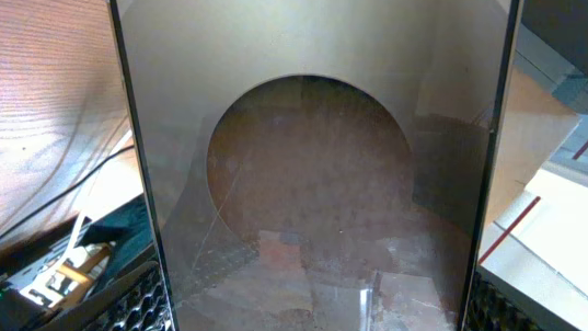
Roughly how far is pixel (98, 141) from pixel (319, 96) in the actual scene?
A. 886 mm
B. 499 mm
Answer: B
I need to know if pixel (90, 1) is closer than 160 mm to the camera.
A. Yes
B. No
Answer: B
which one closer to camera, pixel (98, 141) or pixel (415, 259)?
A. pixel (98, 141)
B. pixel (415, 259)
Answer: B
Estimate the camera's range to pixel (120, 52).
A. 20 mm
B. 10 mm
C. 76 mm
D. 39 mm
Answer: C
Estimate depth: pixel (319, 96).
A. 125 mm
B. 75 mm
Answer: B
